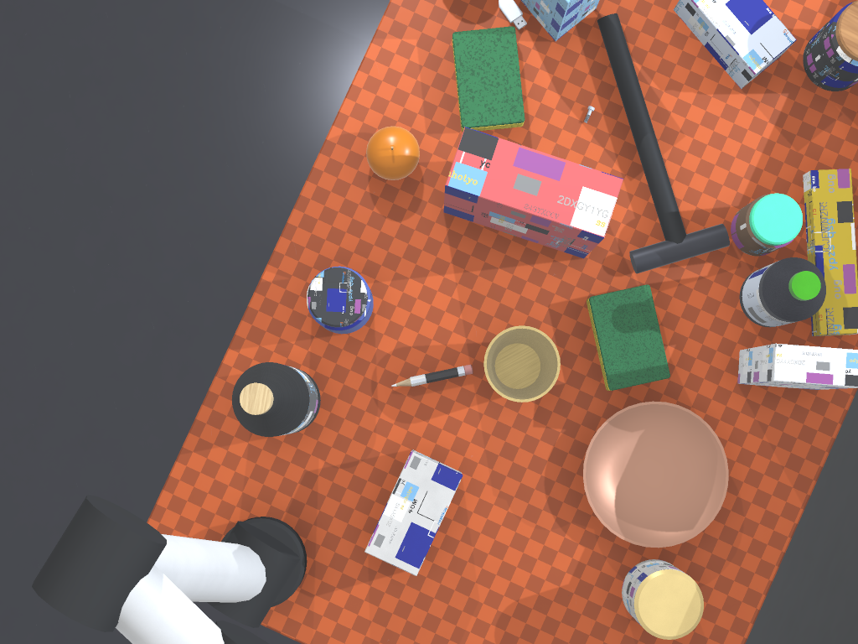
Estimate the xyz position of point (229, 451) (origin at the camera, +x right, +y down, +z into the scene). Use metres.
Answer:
(-0.228, 0.148, 1.672)

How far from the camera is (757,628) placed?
2.374 m

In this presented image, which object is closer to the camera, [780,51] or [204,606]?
[780,51]

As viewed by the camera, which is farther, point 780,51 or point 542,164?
point 780,51

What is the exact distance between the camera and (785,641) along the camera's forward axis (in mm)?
2195

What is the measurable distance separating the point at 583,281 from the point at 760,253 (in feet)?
0.658

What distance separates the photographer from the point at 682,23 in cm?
169.9

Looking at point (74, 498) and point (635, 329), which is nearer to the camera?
point (635, 329)

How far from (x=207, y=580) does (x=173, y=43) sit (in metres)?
1.482

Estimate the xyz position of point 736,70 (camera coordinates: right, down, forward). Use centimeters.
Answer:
(34.8, -28.5, 166.0)

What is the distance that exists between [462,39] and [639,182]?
10.27 inches

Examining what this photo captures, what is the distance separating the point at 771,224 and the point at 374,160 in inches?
17.34

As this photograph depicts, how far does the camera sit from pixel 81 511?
1.174m

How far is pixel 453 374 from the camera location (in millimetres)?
1667

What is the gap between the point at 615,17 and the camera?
1676 millimetres

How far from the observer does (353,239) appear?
1686 mm

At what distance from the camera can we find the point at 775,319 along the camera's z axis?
158.9 cm

